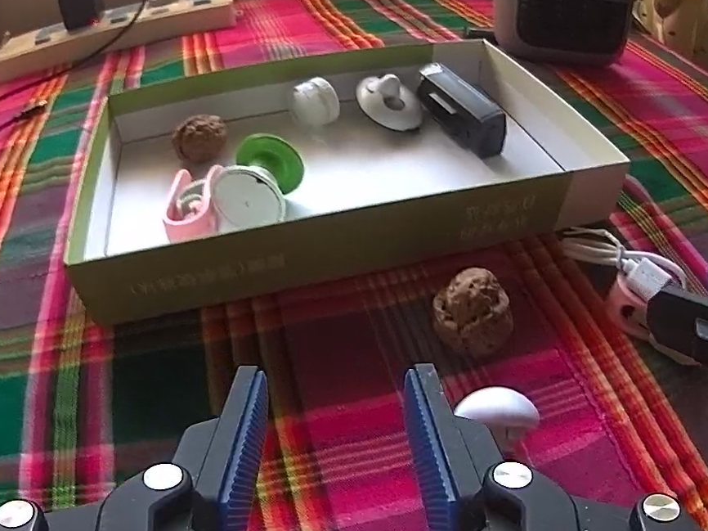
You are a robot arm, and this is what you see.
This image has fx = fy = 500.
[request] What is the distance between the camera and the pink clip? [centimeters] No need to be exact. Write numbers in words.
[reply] twenty-one centimetres
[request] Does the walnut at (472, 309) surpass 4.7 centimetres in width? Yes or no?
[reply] no
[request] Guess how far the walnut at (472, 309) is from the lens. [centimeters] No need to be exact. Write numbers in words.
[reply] sixteen centimetres
